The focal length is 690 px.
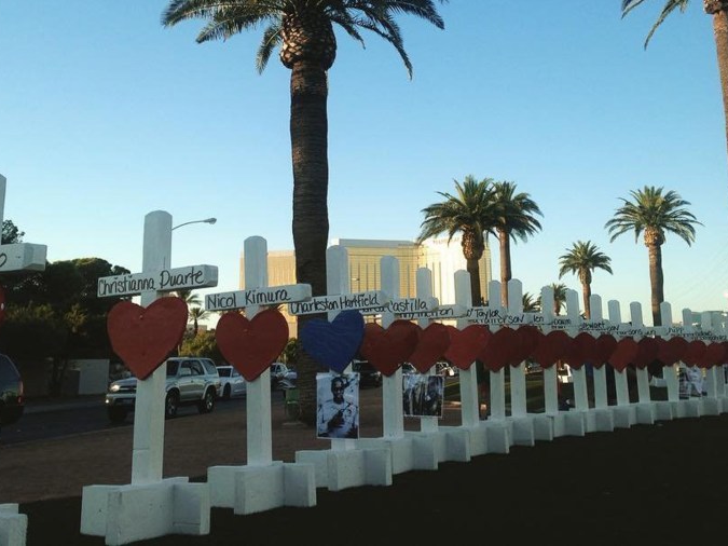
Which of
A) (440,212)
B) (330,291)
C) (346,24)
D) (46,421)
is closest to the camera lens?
(330,291)

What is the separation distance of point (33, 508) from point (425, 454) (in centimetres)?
515

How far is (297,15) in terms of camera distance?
1755 cm

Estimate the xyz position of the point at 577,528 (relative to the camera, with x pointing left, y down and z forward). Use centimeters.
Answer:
(-190, 227, 620)

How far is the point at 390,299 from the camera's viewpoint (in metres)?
9.73

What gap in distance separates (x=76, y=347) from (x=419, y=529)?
42312mm

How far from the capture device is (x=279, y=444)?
1479 centimetres

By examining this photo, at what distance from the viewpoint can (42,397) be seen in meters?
39.8

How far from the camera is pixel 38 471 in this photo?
454 inches

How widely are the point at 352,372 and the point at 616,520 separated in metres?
3.58

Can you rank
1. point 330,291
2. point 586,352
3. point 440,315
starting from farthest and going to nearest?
point 586,352 → point 440,315 → point 330,291

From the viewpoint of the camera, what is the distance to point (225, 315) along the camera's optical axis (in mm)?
7719

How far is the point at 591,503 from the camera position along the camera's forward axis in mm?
7349

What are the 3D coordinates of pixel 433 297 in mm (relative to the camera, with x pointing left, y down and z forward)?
(-1100, 388, 11098)

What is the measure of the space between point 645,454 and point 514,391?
9.16 ft

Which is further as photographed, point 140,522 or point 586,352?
point 586,352

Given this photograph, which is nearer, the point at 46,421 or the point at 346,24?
the point at 346,24

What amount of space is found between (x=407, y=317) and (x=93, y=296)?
1663 inches

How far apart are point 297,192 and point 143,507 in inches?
453

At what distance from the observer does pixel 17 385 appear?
15.2 meters

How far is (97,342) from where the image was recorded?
45076 mm

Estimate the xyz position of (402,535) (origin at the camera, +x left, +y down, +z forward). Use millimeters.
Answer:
(-331, 2243, 5937)
